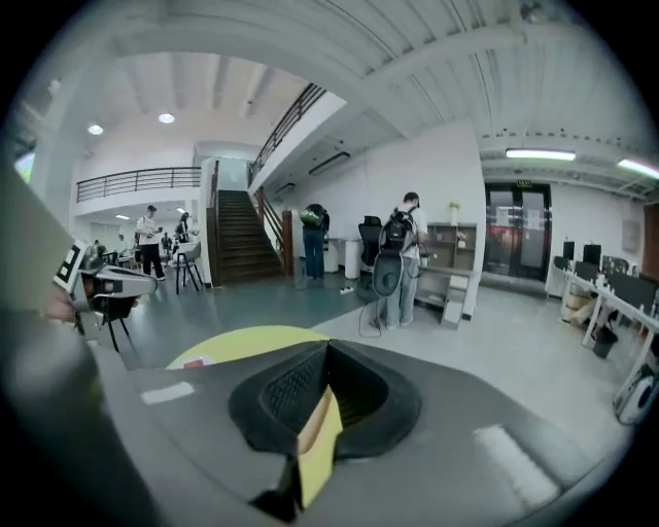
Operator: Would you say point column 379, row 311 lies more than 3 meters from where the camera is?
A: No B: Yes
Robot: A
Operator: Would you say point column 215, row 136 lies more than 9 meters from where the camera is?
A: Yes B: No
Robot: B
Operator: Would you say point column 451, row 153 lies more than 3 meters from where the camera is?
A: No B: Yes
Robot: A
